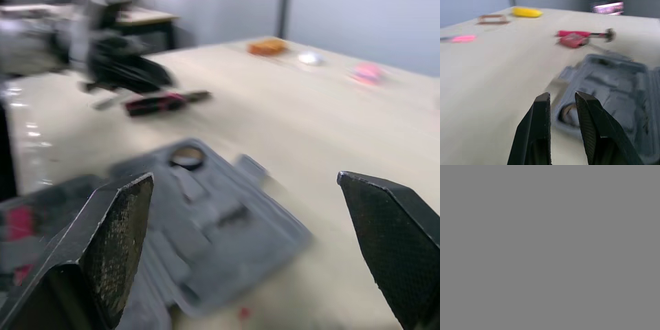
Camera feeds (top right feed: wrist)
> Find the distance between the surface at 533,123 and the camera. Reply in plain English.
Roughly 6.4 cm from the viewpoint.
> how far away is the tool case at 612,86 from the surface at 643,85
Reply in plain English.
4.8 cm or so.
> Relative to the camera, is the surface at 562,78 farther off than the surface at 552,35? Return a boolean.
False
